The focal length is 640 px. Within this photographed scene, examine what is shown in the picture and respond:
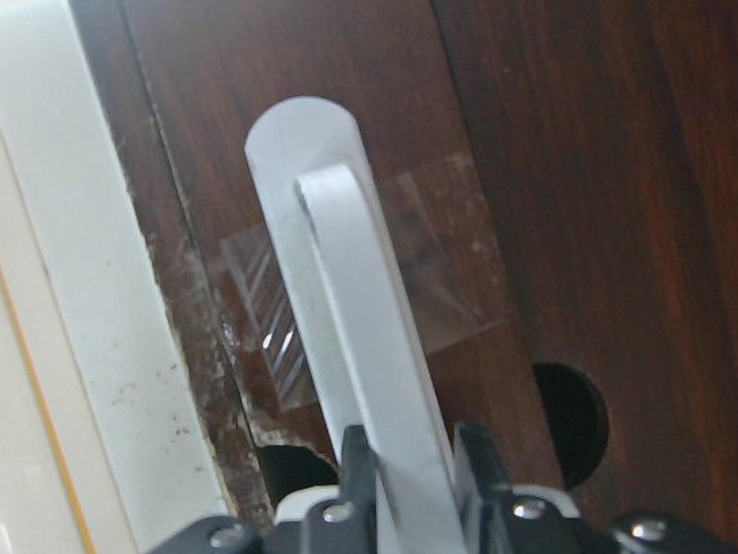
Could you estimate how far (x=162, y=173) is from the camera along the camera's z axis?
0.578 feet

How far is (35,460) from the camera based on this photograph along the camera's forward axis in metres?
0.178

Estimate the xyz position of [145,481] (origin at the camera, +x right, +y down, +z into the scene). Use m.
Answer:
(-0.064, 0.059, 0.182)

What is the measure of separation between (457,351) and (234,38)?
0.355 feet

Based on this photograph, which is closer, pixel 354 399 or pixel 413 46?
pixel 354 399

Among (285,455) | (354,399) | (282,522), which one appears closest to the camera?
(282,522)

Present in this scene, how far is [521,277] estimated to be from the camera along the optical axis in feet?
0.610

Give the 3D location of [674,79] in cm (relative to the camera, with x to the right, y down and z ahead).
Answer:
(9.0, -5.8, 18.7)

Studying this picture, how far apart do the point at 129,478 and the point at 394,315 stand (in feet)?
0.315

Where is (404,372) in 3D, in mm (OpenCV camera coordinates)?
(8, 22, 143)

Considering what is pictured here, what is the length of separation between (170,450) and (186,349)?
0.031 metres

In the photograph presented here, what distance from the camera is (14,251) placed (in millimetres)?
177

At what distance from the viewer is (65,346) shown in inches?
7.04

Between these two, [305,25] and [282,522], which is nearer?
[282,522]

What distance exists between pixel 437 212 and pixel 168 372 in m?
0.090

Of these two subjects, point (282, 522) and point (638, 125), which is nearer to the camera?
point (282, 522)

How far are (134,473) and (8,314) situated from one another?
2.24 inches

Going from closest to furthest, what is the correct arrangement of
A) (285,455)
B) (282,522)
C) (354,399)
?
1. (282,522)
2. (354,399)
3. (285,455)

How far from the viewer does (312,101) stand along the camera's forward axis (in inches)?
6.44

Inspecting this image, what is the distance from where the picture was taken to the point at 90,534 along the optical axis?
0.589 ft

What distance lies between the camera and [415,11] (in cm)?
18.1

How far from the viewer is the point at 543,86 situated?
18.4 cm

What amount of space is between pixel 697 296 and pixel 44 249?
19.0cm
